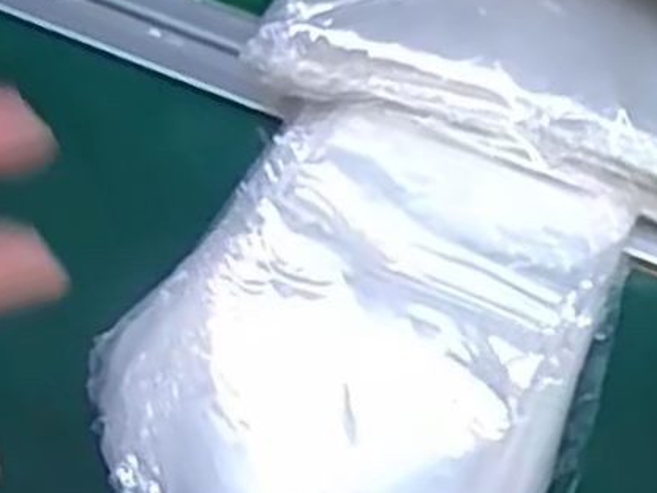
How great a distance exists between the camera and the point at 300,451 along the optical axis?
1.264 ft

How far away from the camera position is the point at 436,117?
44.0 cm

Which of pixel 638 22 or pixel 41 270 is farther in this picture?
pixel 638 22

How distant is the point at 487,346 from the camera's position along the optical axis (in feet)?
1.326

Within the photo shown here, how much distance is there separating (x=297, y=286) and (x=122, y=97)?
0.130m

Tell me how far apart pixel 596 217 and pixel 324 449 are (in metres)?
0.136

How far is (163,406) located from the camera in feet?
1.218

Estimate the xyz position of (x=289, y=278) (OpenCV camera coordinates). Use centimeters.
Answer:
(-1.3, 1.1, 40.7)

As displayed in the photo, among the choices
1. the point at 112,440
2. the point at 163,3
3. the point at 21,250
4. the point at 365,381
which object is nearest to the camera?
the point at 21,250

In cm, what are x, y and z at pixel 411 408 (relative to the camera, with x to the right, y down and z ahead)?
(2.6, 5.1, 39.2)

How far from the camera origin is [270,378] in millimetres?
393

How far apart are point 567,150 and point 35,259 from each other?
9.33 inches

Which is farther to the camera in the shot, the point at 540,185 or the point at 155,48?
the point at 155,48

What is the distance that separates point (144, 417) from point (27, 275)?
0.410 ft

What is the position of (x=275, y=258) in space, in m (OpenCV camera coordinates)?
(-0.017, 0.004, 0.408)

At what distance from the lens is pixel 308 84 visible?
444mm

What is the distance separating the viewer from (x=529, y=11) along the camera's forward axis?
0.454 m

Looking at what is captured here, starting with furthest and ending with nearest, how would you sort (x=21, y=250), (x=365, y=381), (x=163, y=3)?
(x=163, y=3), (x=365, y=381), (x=21, y=250)

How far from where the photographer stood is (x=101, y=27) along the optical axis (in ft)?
1.669

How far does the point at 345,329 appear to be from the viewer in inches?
15.82

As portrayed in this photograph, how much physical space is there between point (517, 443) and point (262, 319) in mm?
88

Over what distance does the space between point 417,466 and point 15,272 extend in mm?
175

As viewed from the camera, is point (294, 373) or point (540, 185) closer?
point (294, 373)
